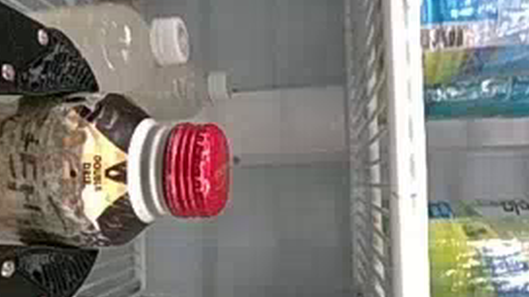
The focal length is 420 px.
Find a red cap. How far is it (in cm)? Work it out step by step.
Pixel: (195, 169)
Opposite edges: (196, 125), (196, 216)
Size in pixels = 216 - 125 = 91 px
True size ≈ 3.6 cm
Distance = focal length · true size / size in pixels = 420 · 3.6 / 91 = 16.6 cm
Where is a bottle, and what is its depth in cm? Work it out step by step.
Pixel: (49, 171)
Opposite edges: (60, 98), (60, 243)
Size in pixels = 243 - 98 = 145 px
True size ≈ 5.8 cm
Distance = focal length · true size / size in pixels = 420 · 5.8 / 145 = 16.8 cm
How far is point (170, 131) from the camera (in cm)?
17.0
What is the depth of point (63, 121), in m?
0.16
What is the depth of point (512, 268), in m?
0.22
